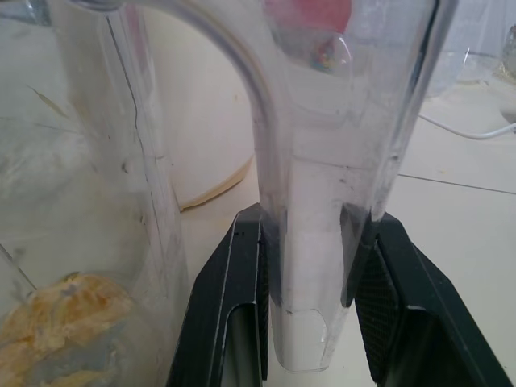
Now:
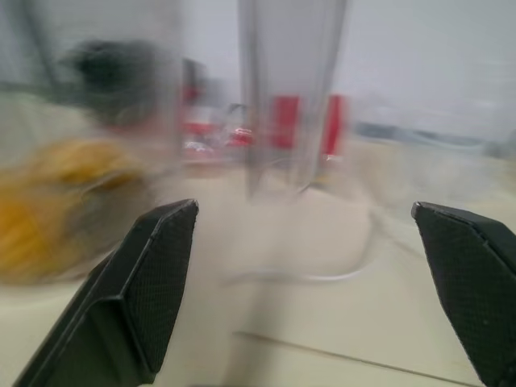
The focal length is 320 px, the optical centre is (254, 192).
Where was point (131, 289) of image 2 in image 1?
on the gripper
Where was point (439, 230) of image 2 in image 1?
on the gripper
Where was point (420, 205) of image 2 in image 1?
on the gripper
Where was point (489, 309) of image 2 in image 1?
on the gripper
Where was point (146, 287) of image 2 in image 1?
on the gripper
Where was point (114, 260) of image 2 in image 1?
on the gripper
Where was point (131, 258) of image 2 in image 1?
on the gripper
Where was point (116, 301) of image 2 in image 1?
on the gripper
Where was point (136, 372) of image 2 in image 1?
on the gripper
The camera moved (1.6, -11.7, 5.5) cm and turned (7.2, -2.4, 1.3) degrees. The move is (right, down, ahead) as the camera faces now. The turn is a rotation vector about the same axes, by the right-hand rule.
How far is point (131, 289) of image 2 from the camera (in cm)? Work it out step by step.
Match in image 1: it moves with the camera, so can't triangulate
Estimated depth ≈ 5.8 cm
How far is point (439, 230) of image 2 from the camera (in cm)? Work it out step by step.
Match in image 1: it moves with the camera, so can't triangulate
Estimated depth ≈ 8.6 cm
